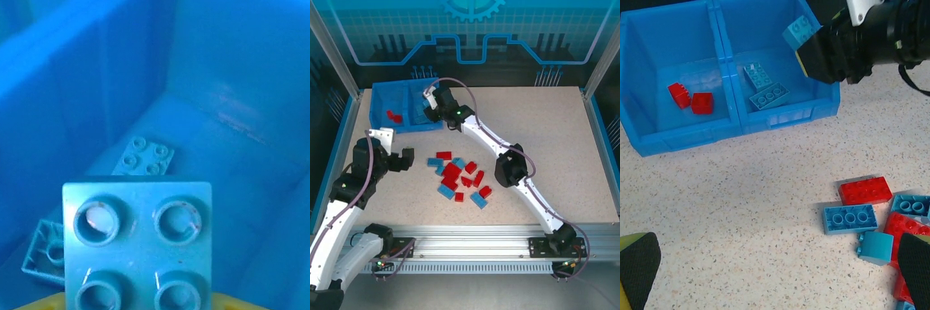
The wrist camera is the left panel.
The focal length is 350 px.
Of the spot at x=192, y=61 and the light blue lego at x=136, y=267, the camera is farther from the spot at x=192, y=61.
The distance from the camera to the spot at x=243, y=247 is 0.226 m.
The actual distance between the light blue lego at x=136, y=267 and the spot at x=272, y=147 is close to 0.218 m.
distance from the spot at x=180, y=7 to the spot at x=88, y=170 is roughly 0.125 m
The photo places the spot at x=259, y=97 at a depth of 0.249 m.
